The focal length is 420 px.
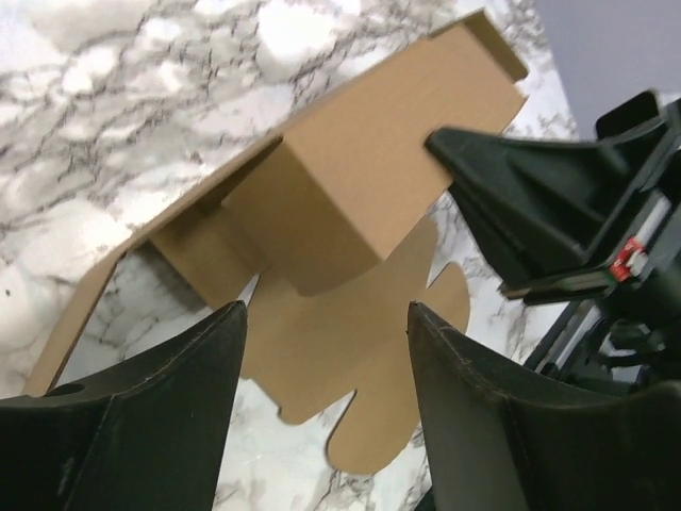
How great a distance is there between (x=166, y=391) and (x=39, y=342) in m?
0.133

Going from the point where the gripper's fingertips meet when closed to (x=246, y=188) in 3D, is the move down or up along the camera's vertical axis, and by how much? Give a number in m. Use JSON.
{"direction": "up", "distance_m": 0.047}

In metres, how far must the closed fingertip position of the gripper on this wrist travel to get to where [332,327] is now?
0.123

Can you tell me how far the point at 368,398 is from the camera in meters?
0.280

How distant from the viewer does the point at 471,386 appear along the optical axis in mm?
78

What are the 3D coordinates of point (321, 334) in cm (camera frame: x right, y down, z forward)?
(-1.4, 4.7, 26.4)

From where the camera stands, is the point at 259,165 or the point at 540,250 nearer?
the point at 259,165

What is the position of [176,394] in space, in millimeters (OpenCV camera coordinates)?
(-36, 29, 89)

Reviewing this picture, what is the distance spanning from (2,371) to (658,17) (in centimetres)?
66.4

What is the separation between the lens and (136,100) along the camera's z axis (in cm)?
21.3

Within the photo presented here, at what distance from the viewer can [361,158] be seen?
15.9 cm

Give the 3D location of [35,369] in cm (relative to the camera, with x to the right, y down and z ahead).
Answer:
(-12.8, 4.5, 17.1)

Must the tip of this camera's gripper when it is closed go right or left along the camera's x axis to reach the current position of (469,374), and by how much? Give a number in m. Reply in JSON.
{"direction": "right", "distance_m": 0.032}

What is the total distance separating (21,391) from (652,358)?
0.952ft

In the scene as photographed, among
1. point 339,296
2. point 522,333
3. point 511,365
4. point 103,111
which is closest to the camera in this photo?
point 511,365

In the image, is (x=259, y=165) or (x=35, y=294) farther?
(x=35, y=294)

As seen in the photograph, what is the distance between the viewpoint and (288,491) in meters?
0.238

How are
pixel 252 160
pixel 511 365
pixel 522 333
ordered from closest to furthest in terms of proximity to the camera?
1. pixel 511 365
2. pixel 252 160
3. pixel 522 333

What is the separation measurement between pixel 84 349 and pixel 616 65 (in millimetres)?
628

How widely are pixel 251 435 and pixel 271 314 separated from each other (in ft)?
0.222

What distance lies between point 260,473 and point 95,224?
15.6 centimetres

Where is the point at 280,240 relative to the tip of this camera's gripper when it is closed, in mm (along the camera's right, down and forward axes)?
(-19, -27, 20)

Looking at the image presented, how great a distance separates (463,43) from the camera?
0.705 feet

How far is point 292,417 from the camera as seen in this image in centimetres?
24.4

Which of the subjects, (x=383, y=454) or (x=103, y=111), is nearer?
(x=103, y=111)

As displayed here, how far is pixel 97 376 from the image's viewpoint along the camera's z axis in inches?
3.31

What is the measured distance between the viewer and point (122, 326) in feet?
0.648
